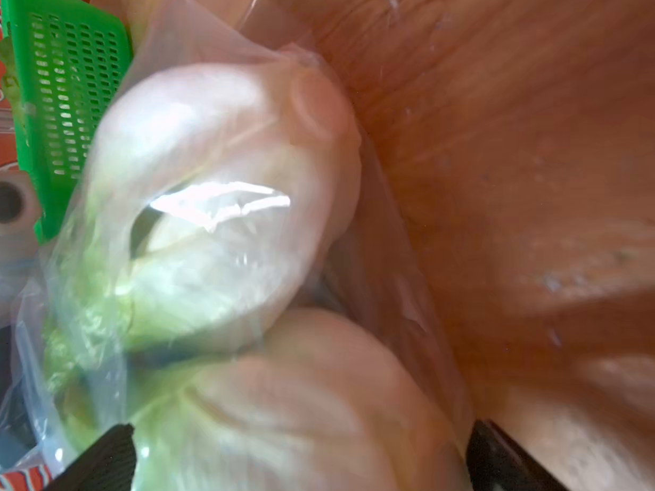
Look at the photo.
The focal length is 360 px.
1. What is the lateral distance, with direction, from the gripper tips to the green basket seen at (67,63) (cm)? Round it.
Left: 21 cm.
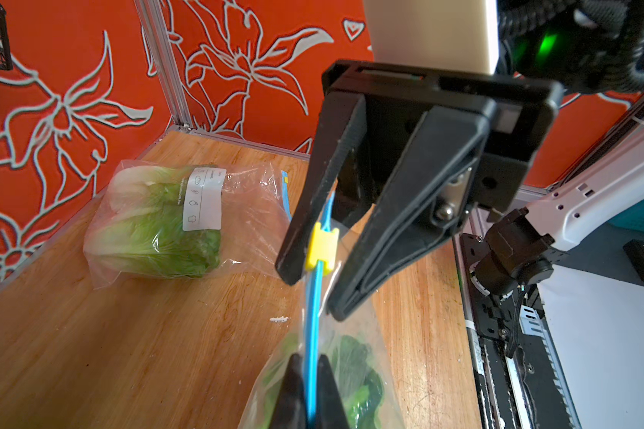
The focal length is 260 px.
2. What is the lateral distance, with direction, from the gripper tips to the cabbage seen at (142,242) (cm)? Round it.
Left: 24 cm.
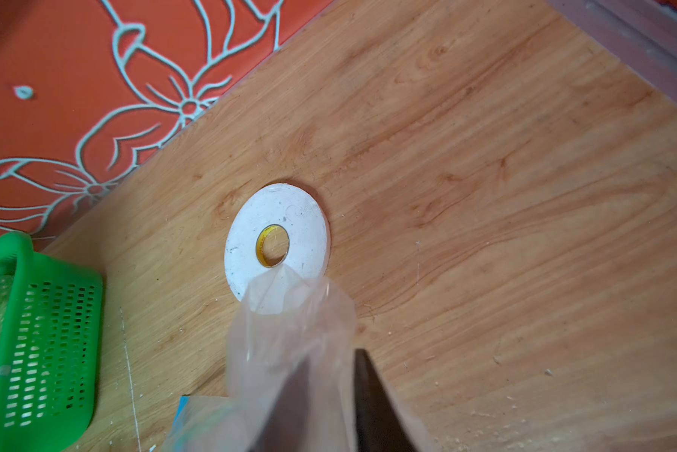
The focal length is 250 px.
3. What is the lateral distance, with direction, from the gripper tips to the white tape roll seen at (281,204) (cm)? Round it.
Left: 6 cm.
